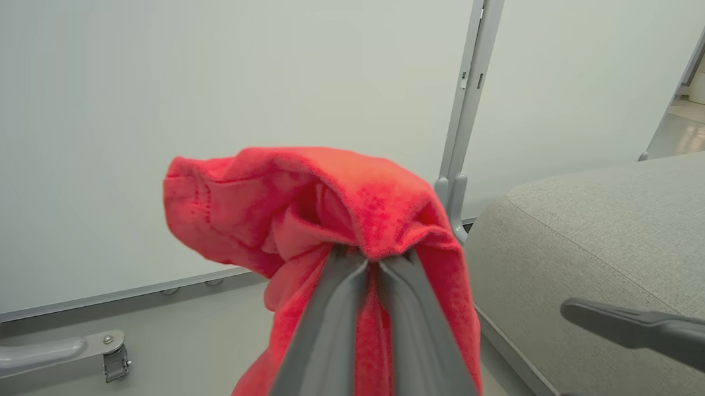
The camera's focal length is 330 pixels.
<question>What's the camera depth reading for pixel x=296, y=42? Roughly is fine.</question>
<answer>54cm from the camera.</answer>
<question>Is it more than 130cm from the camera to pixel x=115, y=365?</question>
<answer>no</answer>
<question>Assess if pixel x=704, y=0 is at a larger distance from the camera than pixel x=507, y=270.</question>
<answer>yes</answer>
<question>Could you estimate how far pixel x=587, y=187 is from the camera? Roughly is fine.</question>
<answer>Somewhere near 56cm.</answer>
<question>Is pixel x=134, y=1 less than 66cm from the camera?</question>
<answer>yes</answer>
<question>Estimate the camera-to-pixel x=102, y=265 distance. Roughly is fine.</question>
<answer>Somewhere near 59cm.</answer>
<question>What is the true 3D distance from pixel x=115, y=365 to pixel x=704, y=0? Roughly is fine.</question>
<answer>Around 178cm.</answer>
